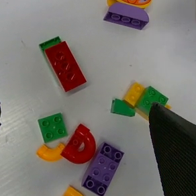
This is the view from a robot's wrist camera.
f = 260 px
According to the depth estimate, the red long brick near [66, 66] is 35.4 centimetres from the camera.
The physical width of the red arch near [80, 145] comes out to 4.0 centimetres.
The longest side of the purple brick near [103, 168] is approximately 6.3 centimetres.
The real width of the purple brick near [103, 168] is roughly 3.3 centimetres.
